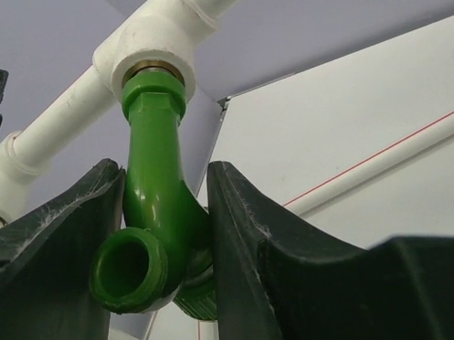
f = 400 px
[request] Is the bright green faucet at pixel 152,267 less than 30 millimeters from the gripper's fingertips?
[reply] no
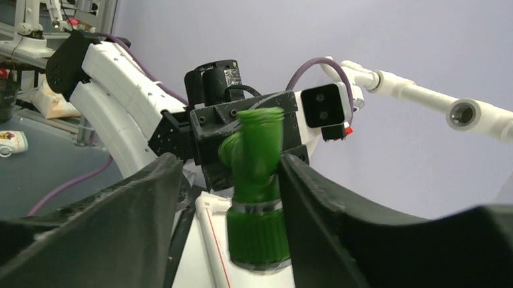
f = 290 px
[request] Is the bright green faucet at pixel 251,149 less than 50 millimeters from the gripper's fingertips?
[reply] yes
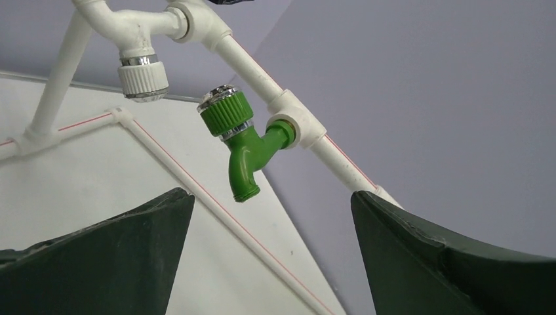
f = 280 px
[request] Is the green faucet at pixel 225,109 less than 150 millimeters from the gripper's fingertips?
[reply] yes
